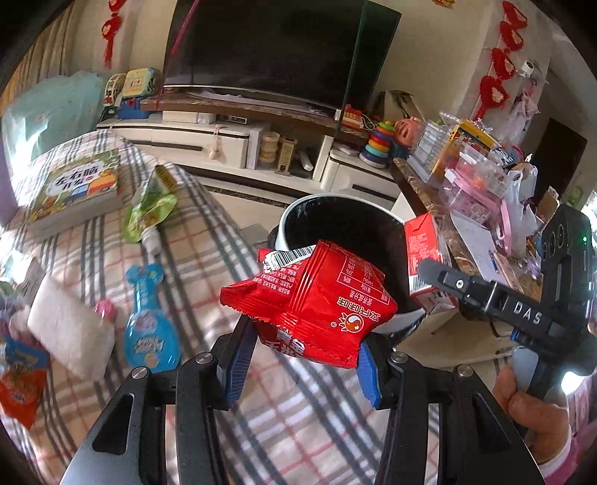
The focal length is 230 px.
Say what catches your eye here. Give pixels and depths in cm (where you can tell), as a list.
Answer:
- crumpled red snack packet [313,299]: 9.6 cm
- picture book [76,190]
- plaid cover [209,239]: 22.6 cm
- white trash bin [283,228]: 23.6 cm
- green pouch [151,209]: 20.5 cm
- blue pouch [147,325]: 13.9 cm

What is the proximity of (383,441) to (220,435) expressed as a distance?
12.3 cm

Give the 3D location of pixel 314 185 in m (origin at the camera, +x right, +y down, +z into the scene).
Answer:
(0.064, -0.366, 1.168)

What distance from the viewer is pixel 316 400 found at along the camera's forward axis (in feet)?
0.48

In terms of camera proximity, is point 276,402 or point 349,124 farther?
point 349,124

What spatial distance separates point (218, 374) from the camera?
0.07m

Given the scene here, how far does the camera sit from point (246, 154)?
42.34 inches

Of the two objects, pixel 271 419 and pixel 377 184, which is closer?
pixel 271 419

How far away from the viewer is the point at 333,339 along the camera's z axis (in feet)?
0.31

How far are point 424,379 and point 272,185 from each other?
3.941ft

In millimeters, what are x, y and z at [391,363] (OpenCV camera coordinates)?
(33, 40, 74)

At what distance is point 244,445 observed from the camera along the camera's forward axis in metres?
0.12

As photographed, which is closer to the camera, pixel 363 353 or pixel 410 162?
pixel 363 353

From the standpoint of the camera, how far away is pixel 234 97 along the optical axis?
3.074 ft

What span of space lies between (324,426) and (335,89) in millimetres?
1273

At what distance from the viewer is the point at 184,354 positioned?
147mm

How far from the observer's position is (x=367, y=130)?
101.0 cm

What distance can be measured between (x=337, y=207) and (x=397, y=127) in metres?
0.95
